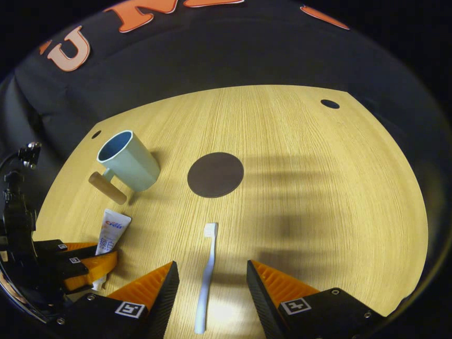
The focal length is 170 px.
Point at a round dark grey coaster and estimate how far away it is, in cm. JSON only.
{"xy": [216, 170], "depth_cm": 27.3}
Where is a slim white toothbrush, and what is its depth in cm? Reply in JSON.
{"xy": [212, 225], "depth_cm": 22.2}
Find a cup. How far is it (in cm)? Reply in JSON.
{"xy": [126, 158], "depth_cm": 23.1}
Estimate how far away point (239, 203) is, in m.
0.231
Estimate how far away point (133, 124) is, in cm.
47.7
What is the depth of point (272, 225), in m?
0.200
